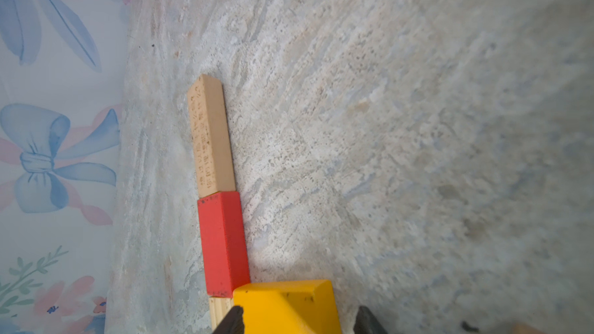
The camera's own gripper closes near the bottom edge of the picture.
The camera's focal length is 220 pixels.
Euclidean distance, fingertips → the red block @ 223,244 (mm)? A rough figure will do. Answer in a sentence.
From the end effector fingertips to the red block @ 223,244 it is 65 millimeters.

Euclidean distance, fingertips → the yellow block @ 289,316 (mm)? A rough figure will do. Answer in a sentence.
From the end effector fingertips to the yellow block @ 289,316 it is 10 millimeters.

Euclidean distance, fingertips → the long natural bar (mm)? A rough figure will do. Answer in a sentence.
From the end effector fingertips to the long natural bar it is 113 millimeters.

